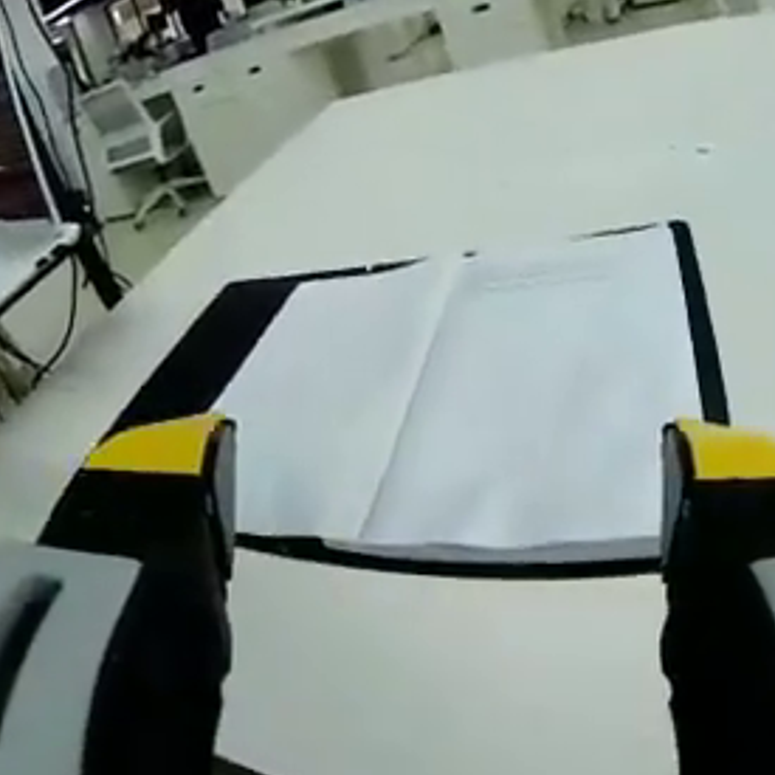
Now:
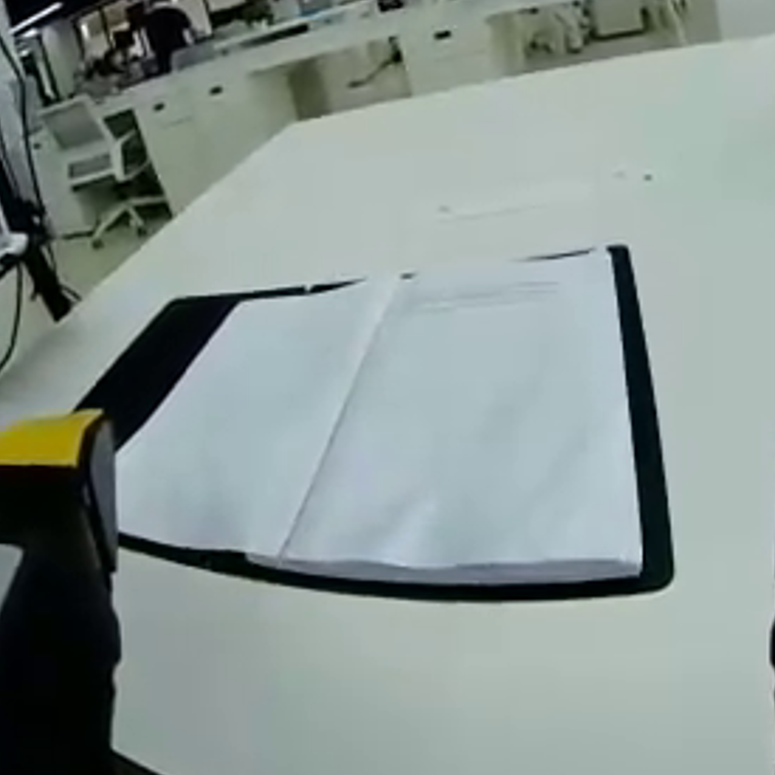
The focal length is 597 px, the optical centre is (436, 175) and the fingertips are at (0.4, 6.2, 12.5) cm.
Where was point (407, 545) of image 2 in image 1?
[482, 525]
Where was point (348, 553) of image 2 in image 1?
[424, 536]
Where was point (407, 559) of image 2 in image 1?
[482, 539]
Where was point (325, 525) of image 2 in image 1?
[401, 508]
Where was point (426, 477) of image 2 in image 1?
[501, 458]
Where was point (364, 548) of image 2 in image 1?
[441, 530]
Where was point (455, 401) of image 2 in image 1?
[525, 380]
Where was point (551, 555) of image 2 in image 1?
[625, 532]
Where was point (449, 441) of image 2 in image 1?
[521, 420]
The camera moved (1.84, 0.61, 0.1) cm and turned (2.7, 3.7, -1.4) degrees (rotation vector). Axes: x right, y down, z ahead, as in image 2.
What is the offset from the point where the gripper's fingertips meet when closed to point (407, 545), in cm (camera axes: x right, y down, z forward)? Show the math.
In image 1: (482, 525)
Lens distortion: too large to triangulate
Depth by eye ≈ 26.0 cm
Right of the camera ≈ -1.5 cm
Down from the camera ≈ 18.7 cm
From the fingertips = (right, down, depth) − fingertips = (-1.5, 18.7, 26.0) − (0.4, 6.2, 12.5) = (-1.9, 12.5, 13.5) cm
Would the fingertips close on that exact spot? no
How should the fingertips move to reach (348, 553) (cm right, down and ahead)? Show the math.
In image 1: (424, 536)
Lens distortion: too large to triangulate
Depth by eye ≈ 26.1 cm
Right of the camera ≈ -4.6 cm
Down from the camera ≈ 19.5 cm
From the fingertips = (right, down, depth) − fingertips = (-4.6, 19.5, 26.1) − (0.4, 6.2, 12.5) = (-5.0, 13.3, 13.6) cm
Would the fingertips close on that exact spot? no
